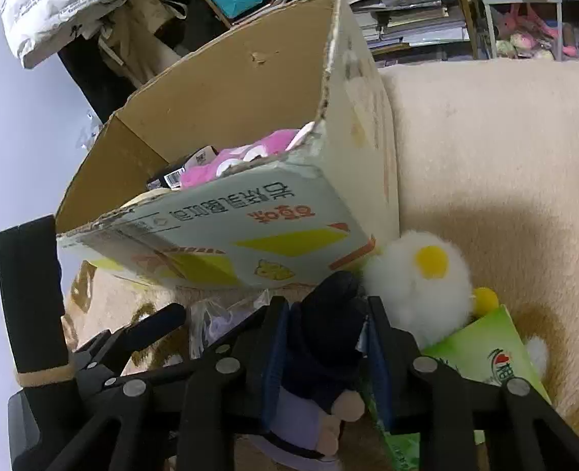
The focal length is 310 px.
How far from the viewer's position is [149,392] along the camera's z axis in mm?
67

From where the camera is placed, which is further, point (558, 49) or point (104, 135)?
point (558, 49)

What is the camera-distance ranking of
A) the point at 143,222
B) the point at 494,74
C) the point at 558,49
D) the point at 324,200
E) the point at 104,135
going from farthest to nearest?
1. the point at 558,49
2. the point at 104,135
3. the point at 494,74
4. the point at 143,222
5. the point at 324,200

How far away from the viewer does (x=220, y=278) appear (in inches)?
7.88

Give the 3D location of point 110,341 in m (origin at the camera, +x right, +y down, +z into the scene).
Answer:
(-0.118, 0.069, 0.173)

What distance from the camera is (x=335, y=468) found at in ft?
0.456

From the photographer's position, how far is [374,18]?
2.314 ft

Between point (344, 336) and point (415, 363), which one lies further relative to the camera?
point (344, 336)

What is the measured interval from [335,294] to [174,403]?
0.075 metres

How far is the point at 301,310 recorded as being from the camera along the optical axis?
12.2 cm

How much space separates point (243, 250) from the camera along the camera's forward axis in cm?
15.3

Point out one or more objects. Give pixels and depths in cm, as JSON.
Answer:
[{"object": "cardboard box", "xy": [275, 213], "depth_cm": 11.7}, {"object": "beige rug", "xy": [555, 192], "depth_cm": 13.3}, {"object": "plush doll", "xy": [326, 345], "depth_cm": 10.8}, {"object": "green tissue pack", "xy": [489, 361], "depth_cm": 10.0}]

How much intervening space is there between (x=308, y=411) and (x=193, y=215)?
3.64 inches

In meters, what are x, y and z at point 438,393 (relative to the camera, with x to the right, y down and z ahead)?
(0.034, 0.038, 0.061)

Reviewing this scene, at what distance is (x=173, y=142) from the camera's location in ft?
0.966

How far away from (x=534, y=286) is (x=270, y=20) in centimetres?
22.7

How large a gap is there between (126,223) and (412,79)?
24.3 centimetres

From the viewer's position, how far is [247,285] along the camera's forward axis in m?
0.206
